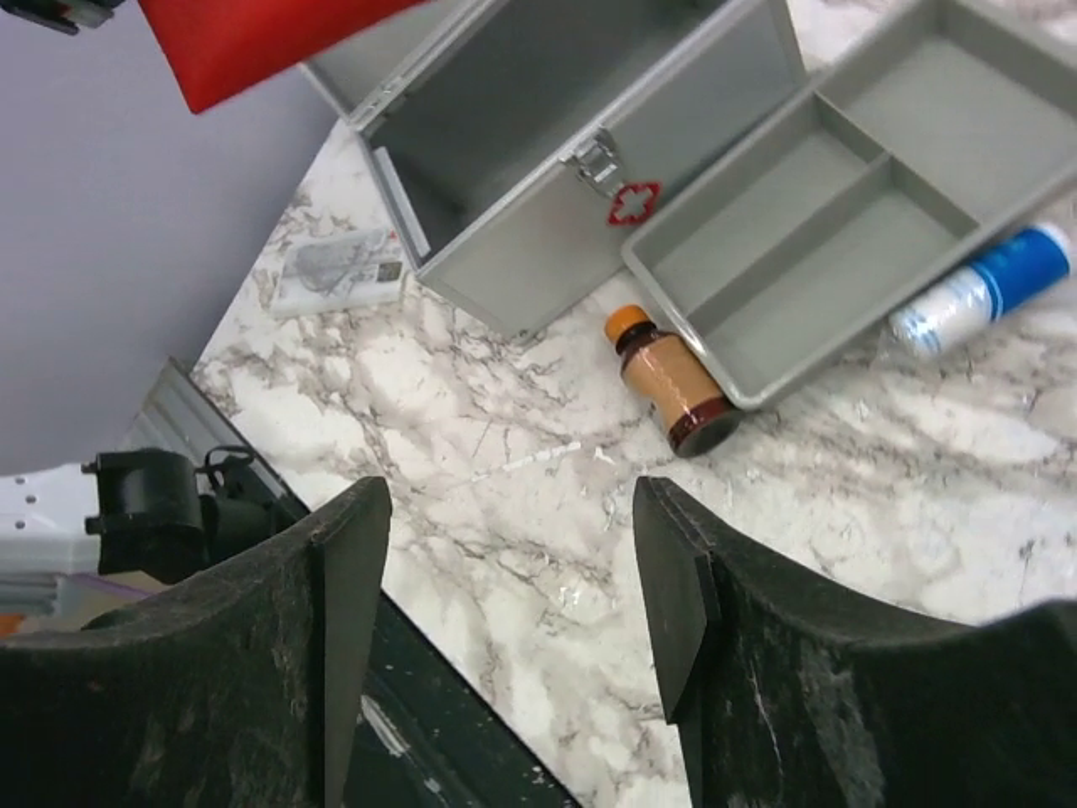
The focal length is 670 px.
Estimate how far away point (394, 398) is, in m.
0.547
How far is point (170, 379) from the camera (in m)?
0.735
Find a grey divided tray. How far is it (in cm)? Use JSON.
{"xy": [936, 135], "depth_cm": 37.7}
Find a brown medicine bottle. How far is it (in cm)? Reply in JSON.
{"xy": [663, 371], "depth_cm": 37.9}
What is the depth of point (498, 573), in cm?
45.0
